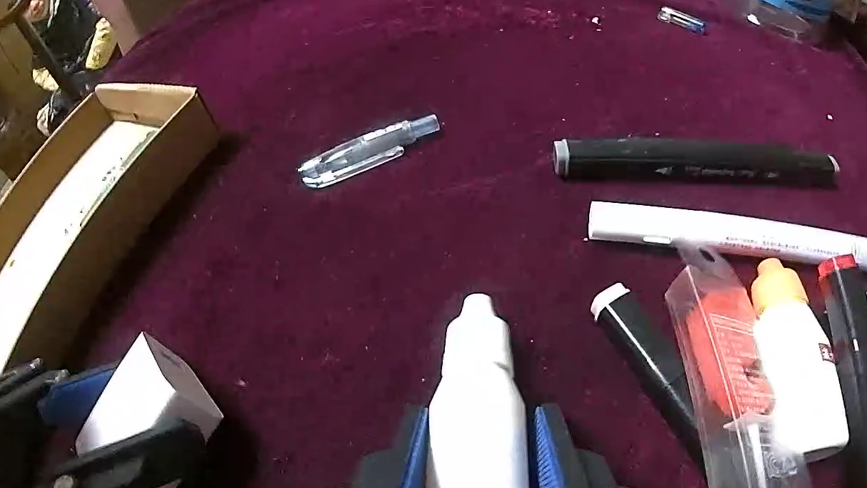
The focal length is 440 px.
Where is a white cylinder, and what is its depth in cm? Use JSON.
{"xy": [475, 464], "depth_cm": 9.6}
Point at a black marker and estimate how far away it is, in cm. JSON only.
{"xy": [615, 158], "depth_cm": 15.9}
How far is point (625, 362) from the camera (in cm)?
13.2
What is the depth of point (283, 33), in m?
0.272
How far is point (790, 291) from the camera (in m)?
0.116
